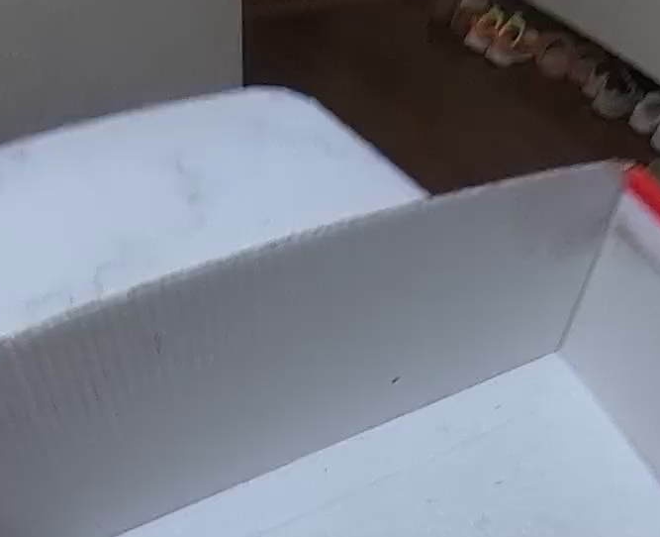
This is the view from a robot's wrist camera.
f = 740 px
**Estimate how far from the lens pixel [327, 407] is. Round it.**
27 cm.

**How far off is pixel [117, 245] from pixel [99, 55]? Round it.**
89 cm.

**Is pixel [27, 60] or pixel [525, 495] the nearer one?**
Pixel [525, 495].

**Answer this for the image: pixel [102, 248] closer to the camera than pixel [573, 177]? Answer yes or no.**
No.

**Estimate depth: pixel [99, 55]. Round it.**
115 cm.

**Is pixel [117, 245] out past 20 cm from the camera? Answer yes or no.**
Yes.

